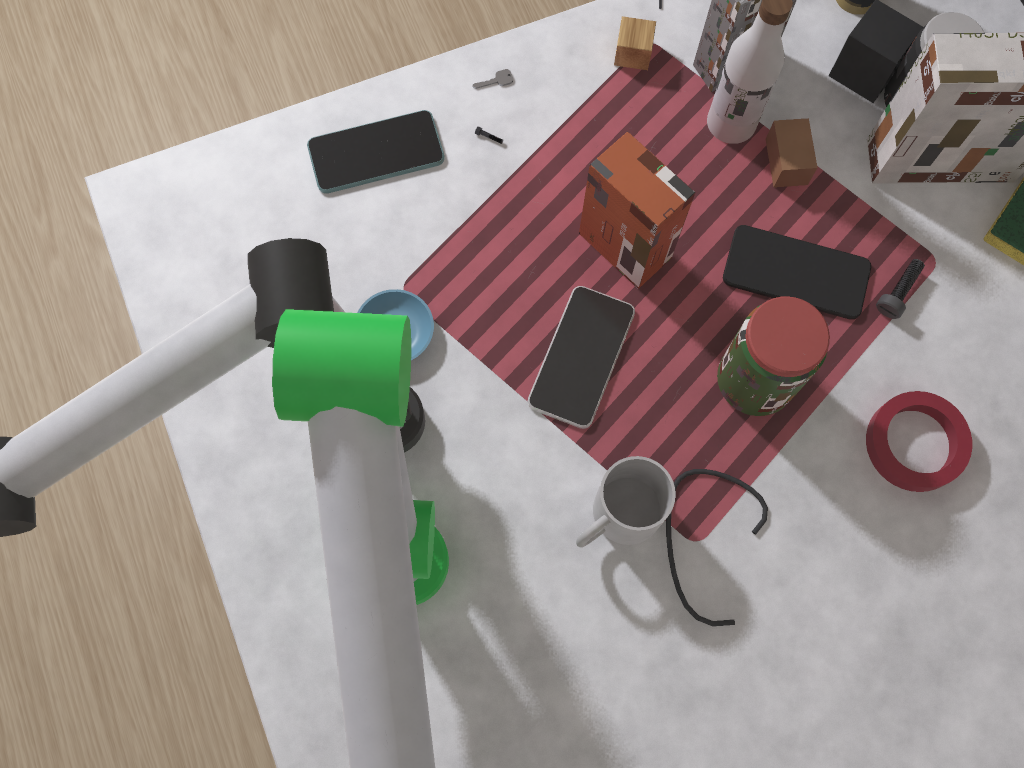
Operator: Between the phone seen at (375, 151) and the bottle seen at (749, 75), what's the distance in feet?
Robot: Approximately 1.4 feet
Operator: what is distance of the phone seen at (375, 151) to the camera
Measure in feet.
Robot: Approximately 4.3 feet
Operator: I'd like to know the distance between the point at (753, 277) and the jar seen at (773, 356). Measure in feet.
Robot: Approximately 0.7 feet
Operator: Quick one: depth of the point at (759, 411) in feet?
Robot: Approximately 3.9 feet
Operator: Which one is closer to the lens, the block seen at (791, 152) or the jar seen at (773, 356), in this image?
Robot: The jar
